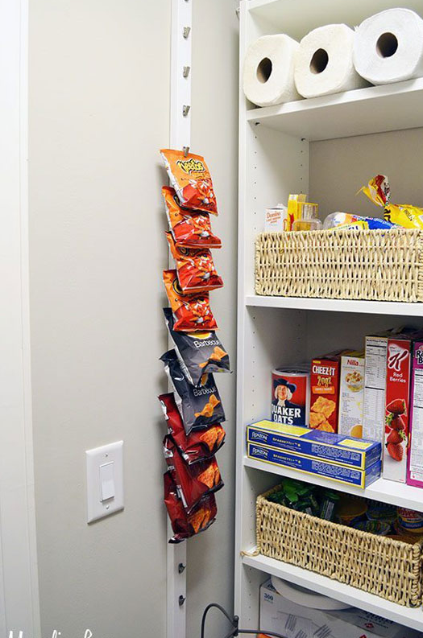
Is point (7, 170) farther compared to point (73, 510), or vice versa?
point (73, 510)

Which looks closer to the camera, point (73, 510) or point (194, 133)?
point (73, 510)

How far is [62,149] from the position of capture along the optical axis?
0.87m

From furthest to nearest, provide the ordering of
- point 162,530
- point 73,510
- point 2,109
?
point 162,530 > point 73,510 > point 2,109

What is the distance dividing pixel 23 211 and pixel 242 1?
717mm

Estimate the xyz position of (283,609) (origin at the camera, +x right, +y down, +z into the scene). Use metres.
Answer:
(0.16, 0.66, 1.22)

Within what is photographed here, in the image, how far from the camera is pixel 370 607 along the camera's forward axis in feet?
3.31

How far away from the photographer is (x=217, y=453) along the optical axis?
1.23m

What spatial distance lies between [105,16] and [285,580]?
121 cm

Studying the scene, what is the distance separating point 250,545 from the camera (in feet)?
4.04

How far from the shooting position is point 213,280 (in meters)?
1.07

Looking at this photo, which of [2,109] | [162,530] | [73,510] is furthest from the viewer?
[162,530]

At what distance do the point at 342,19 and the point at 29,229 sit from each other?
2.72 feet

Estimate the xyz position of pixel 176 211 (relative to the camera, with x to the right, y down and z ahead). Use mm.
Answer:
(-66, -204, 1014)

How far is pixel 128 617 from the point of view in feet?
3.41

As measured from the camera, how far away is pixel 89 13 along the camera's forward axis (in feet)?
2.94

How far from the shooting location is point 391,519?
1.14 meters

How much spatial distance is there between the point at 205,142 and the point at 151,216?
0.24m

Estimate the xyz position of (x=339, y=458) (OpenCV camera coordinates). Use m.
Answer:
(0.25, 0.27, 1.04)

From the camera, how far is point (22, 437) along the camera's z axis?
32.4 inches

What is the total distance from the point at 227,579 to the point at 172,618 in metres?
0.21

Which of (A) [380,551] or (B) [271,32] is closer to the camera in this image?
(A) [380,551]

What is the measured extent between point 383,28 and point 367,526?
97cm
